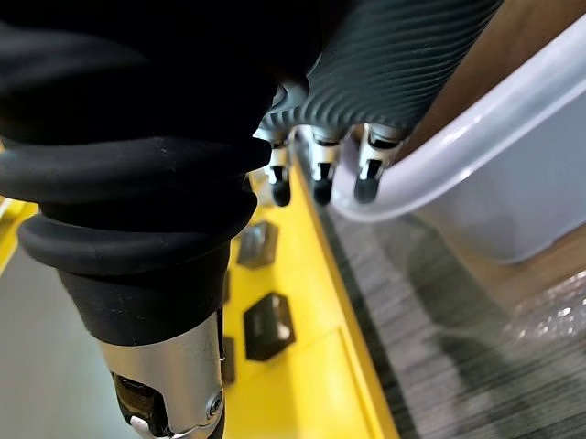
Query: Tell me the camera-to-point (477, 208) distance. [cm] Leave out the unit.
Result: 29.0
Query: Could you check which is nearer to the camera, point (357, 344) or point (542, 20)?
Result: point (542, 20)
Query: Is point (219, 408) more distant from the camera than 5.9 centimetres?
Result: yes
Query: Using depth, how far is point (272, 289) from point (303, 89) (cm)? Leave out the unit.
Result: 61.8
